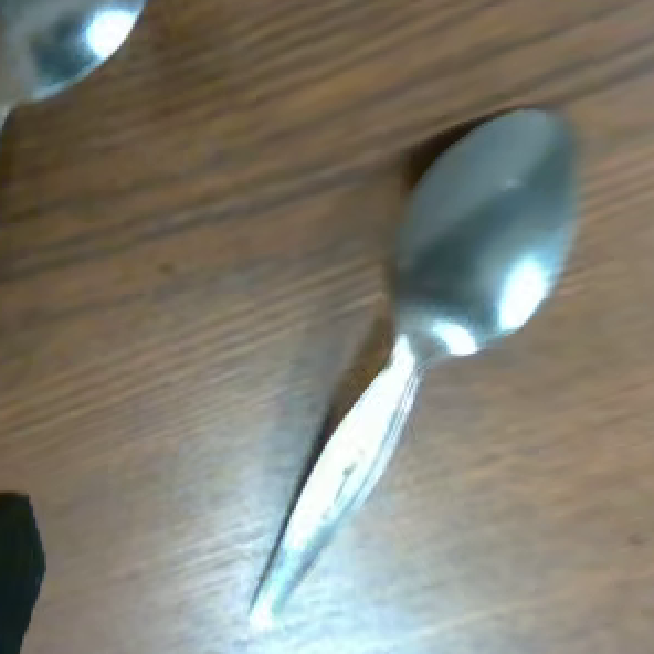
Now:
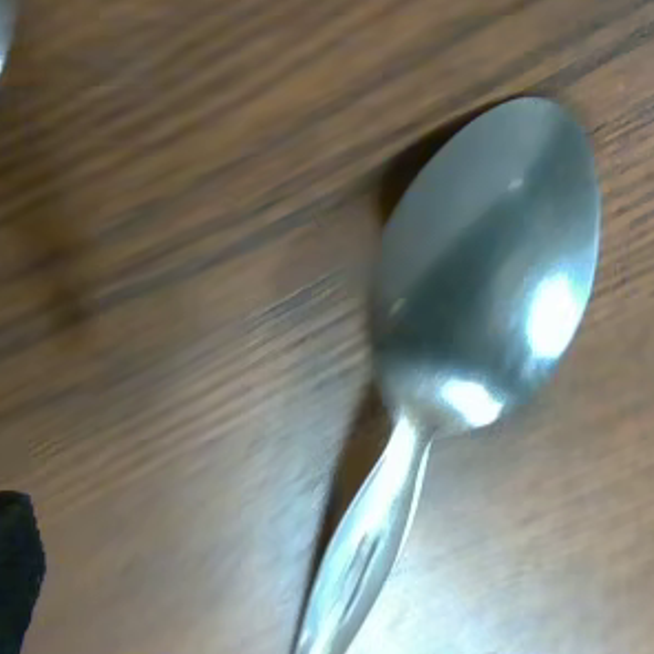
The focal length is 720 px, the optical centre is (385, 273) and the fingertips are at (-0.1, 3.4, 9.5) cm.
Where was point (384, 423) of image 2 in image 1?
[383, 357]
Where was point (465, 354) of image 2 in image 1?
[459, 305]
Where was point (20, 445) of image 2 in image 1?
[82, 338]
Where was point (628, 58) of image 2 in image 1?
[613, 91]
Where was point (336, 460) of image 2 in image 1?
[339, 383]
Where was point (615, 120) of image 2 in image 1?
[596, 137]
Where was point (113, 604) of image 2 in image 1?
[133, 487]
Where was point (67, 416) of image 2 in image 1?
[127, 318]
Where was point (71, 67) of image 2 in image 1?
[187, 36]
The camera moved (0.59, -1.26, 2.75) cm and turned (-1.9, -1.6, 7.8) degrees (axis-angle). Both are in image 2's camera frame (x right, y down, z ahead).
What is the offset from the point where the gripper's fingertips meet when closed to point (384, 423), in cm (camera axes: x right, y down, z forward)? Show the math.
Match in image 1: (383, 357)
Lens distortion: small
Without the rotation = (383, 357) rotated by (1.9, 1.6, -7.8) degrees = (413, 331)
Parallax in y = 331 - 423 = -92 px
Pixels from centre = 331 - 273 = 58 px
Depth = (focal length × move down - pixels from centre × move ahead) / parallax = (720 × (-1.26) - 58 × 2.75) / (-92) = (-907.2 - 159.5) / (-92) = -1066.7 / (-92) = 11.6 cm
Right of the camera = (x - centre x) × depth / focal length = (384 - 385) × 11.6 / 720 = 0.0 cm
Down from the camera = (y - centre y) × depth / focal length = (423 - 273) × 11.6 / 720 = 2.4 cm
From the fingertips = (right, down, depth) - fingertips = (0.0, 2.4, 11.6) - (-0.1, 3.4, 9.5) = (0.1, -1.0, 2.1) cm
Would closing now pinch that exact spot? no
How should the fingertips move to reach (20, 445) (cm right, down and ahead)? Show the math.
Match in image 1: (82, 338)
Lens distortion: small
Without the rotation = (82, 338) rotated by (1.9, 1.6, -7.8) degrees = (116, 352)
Parallax in x = 116 - 20 = 96 px
Pixels from centre = 116 - 385 = -269 px
Depth = (focal length × move right - pixels from centre × move ahead) / parallax = (720 × 0.59 - (-269) × 2.75) / 96 = (424.8 - (-739.75)) / 96 = 1164.55 / 96 = 12.1 cm
Right of the camera = (x - centre x) × depth / focal length = (20 - 385) × 12.1 / 720 = -6.1 cm
Down from the camera = (y - centre y) × depth / focal length = (445 - 273) × 12.1 / 720 = 2.9 cm
From the fingertips = (right, down, depth) - fingertips = (-6.1, 2.9, 12.1) - (-0.1, 3.4, 9.5) = (-6.0, -0.5, 2.6) cm
Would closing now pinch that exact spot? no
